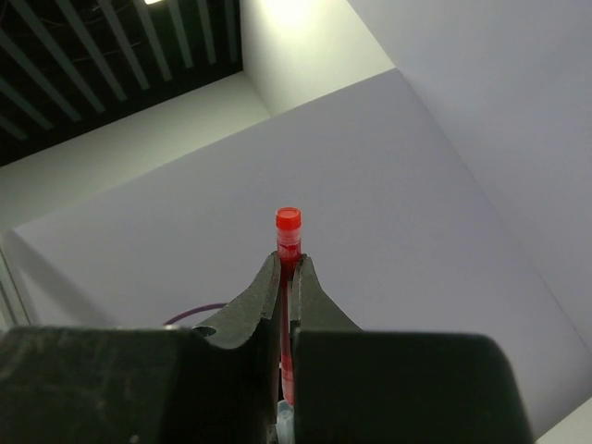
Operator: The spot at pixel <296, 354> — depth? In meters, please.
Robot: Roughly 0.034 meters
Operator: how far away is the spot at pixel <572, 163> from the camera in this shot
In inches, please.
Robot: Roughly 25.6 inches
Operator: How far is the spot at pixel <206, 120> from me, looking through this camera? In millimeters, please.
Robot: Roughly 2566 millimeters
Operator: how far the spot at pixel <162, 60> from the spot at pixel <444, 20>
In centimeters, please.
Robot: Roughly 194.9 centimeters
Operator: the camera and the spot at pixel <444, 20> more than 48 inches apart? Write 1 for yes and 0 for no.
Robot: 0
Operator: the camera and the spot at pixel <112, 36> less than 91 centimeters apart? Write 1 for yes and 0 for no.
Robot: 0
